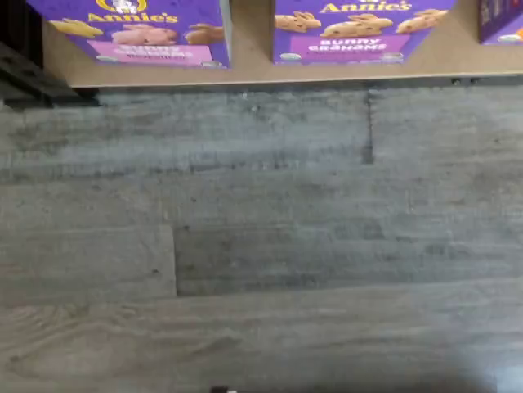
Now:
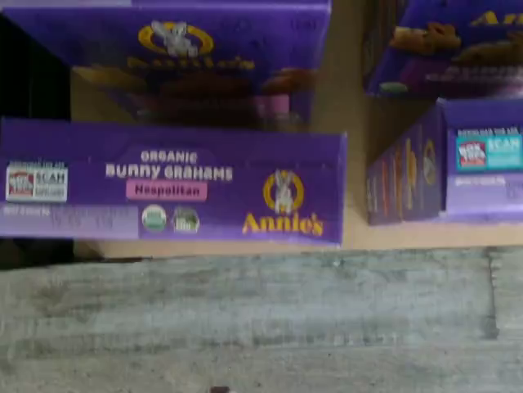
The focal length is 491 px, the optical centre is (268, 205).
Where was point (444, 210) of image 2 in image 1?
out of view
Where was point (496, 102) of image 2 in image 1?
out of view
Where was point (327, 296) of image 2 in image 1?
[247, 134]
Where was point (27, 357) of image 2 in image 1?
[7, 183]
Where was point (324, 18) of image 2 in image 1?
out of view
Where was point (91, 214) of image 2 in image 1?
out of view
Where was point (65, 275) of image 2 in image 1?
[37, 118]
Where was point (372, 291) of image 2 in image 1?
[281, 130]
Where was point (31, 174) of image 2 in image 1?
out of view
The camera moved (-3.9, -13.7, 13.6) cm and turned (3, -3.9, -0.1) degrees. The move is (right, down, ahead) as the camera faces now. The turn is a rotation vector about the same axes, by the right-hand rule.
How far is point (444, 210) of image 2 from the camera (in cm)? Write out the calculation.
In image 1: out of view, so can't triangulate
Estimated depth ≈ 19.0 cm
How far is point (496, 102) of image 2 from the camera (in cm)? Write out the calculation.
In image 1: out of view, so can't triangulate
Estimated depth ≈ 19.2 cm
